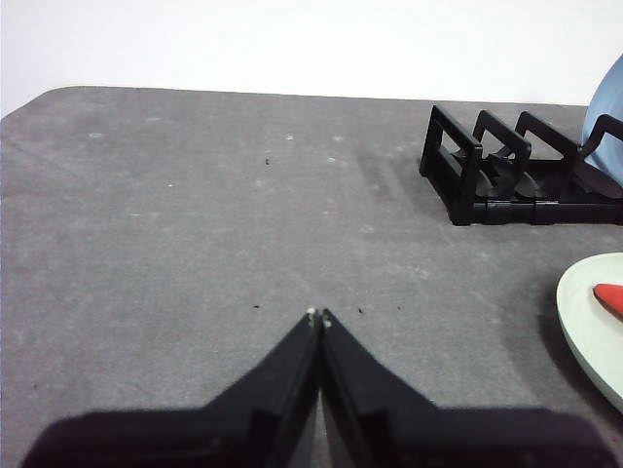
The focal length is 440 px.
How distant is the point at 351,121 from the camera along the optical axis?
651 millimetres

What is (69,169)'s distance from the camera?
18.30 inches

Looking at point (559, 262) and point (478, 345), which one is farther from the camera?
point (559, 262)

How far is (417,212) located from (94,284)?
28.9cm

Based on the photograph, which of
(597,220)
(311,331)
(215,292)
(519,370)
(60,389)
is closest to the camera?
(311,331)

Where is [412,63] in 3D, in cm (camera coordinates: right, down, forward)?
(15.9, -29.0, 75.4)

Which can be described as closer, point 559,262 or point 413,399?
point 413,399

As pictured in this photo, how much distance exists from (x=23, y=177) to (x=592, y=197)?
1.896ft

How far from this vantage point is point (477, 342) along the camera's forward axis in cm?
29.4

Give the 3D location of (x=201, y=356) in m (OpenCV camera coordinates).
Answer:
(-0.071, 0.074, 0.269)

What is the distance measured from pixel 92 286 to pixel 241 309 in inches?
4.29

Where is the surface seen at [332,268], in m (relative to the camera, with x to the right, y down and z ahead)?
(0.011, 0.027, 0.351)

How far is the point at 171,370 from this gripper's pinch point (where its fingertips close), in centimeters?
16.3

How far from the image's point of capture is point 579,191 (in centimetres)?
47.3

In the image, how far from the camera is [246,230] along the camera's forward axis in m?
0.39

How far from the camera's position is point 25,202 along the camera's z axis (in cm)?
40.5

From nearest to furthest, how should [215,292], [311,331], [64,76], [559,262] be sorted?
1. [311,331]
2. [215,292]
3. [559,262]
4. [64,76]

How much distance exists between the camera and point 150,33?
2.257 feet

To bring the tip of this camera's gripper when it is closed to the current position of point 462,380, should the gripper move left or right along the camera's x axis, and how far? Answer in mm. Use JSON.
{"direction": "right", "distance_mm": 87}

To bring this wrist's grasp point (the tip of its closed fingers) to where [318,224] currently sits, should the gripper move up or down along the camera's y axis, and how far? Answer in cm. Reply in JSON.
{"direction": "up", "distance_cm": 3.6}

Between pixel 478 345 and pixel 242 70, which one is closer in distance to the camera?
pixel 478 345

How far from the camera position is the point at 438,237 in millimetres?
399

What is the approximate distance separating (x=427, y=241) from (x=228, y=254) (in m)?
0.17

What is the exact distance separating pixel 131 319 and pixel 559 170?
47.9 cm

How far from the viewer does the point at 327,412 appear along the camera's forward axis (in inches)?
4.35

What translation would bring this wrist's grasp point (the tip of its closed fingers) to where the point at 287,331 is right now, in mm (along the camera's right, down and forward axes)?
(-20, 36, 158)

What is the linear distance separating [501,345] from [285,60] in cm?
59.2
